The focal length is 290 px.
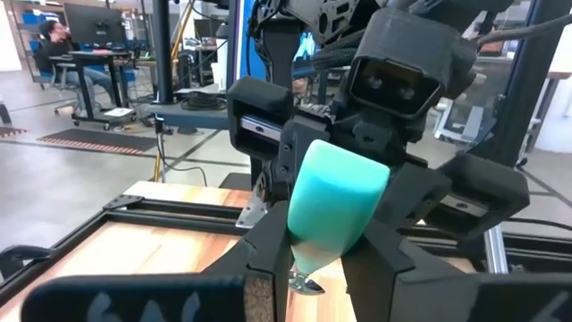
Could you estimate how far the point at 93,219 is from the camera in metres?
0.576

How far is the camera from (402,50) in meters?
0.143

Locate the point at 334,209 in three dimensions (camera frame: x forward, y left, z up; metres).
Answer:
(0.075, -0.012, -0.012)

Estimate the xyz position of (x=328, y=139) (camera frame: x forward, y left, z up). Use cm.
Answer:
(17.4, -2.4, 1.4)

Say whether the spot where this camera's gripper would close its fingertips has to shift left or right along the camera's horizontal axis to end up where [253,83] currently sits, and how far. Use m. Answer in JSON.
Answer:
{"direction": "left", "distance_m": 0.032}

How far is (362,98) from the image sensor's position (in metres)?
0.174

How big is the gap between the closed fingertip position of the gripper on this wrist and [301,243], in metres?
0.025

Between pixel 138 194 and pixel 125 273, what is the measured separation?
0.251 m

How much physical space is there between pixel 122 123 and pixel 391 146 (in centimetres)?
433.3

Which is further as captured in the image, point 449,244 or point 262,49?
point 449,244

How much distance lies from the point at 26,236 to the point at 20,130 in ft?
8.811

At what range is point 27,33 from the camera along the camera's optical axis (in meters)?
4.581

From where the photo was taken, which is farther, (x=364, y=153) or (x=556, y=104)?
(x=556, y=104)

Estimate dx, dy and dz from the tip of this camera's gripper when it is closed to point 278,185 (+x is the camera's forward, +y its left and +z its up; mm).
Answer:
(404, 28, -20)

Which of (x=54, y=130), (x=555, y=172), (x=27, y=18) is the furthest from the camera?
(x=27, y=18)

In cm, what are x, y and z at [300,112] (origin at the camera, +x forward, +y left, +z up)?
(18.0, -0.8, 3.2)

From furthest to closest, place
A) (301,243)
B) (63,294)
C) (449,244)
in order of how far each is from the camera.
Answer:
(449,244), (301,243), (63,294)

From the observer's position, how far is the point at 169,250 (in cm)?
52.6

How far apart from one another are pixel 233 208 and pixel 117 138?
350.4 cm

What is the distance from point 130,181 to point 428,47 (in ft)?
9.270

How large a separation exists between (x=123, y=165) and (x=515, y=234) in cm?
304.9

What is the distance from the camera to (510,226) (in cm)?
58.8

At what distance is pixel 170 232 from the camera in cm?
57.6

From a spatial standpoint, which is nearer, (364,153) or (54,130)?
(364,153)

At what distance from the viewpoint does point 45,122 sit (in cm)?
390.2

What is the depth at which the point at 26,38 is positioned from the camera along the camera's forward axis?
183.01 inches

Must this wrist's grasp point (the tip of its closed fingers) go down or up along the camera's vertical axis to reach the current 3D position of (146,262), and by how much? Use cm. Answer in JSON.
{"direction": "down", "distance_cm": 15.2}
